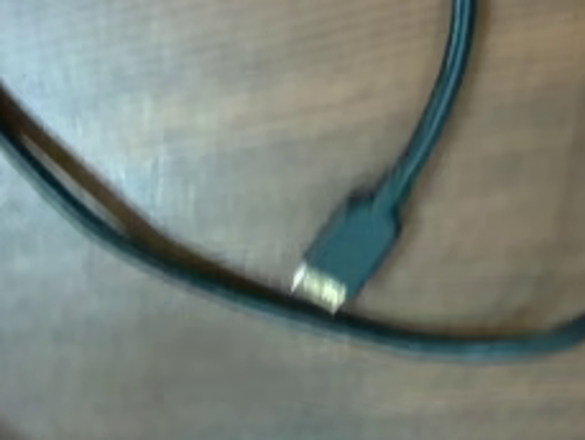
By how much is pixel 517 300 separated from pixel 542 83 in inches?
1.96

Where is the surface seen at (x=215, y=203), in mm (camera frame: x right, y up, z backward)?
(-18, 4, -207)

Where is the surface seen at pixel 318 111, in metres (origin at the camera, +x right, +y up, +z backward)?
(0.007, 0.025, -0.195)

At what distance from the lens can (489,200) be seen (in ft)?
0.607

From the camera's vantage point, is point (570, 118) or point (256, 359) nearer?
point (570, 118)

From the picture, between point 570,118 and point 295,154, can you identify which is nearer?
point 570,118

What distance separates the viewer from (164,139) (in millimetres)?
209

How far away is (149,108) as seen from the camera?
0.684 ft

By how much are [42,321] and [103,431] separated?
3.3 centimetres

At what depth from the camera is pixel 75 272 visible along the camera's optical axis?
22.3cm

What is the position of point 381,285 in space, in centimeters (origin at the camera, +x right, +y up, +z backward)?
(2.2, -1.5, -19.7)

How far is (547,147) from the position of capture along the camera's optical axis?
0.586 ft

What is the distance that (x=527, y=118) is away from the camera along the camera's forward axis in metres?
0.179

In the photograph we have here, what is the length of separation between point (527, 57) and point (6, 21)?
0.130 m

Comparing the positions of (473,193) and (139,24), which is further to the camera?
(139,24)

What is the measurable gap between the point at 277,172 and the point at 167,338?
0.053 meters

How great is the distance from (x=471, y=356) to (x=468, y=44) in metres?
0.072

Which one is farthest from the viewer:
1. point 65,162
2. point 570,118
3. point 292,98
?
point 65,162

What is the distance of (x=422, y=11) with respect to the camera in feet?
0.600

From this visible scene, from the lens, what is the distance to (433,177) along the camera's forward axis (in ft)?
0.617

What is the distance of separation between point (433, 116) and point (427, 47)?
1.6 centimetres

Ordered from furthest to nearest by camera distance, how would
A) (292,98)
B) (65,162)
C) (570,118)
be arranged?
(65,162), (292,98), (570,118)

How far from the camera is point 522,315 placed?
18.7cm
